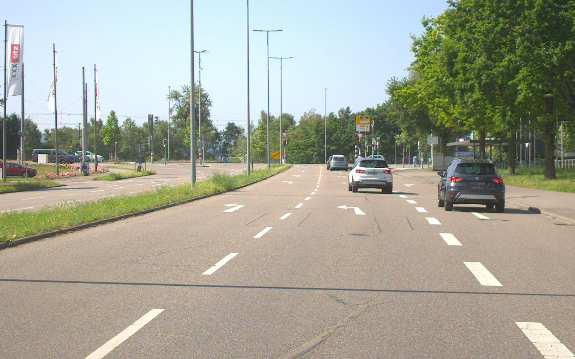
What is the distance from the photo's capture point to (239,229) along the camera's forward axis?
22240 mm

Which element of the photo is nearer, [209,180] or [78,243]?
[78,243]

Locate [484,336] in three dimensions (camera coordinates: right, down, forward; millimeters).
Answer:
(1717, 1362, 9730)

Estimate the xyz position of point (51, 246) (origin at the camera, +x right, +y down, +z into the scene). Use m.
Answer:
(-3.69, 1.04, 17.43)

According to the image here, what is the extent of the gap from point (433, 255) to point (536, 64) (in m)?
42.2

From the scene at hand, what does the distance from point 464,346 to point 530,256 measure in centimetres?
860

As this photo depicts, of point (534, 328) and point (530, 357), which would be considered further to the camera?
point (534, 328)

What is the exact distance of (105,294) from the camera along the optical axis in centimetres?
1185

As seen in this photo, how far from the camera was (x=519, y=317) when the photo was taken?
430 inches

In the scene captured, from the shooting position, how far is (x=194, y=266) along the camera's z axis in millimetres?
14837

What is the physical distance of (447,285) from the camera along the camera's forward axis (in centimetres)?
1346

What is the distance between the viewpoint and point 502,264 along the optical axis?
16.2 metres

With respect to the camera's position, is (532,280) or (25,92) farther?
(25,92)

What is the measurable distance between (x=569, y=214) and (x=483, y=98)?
32612 millimetres

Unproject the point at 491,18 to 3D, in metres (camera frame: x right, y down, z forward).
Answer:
(9.55, -7.49, 52.27)

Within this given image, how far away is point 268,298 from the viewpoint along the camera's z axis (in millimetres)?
11895

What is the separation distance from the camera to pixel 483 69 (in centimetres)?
6013

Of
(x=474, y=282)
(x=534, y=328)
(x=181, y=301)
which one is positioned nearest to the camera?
(x=534, y=328)

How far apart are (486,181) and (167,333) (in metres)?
23.2

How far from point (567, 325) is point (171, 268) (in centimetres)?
595

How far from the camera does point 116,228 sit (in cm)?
2155

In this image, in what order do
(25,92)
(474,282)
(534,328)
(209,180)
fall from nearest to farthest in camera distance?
(534,328)
(474,282)
(209,180)
(25,92)

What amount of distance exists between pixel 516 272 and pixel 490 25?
38.8 metres
